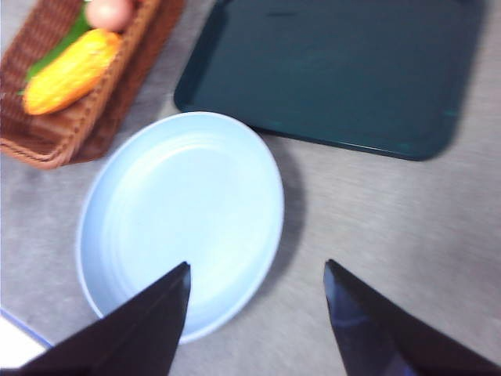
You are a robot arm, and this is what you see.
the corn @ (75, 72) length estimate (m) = 0.14
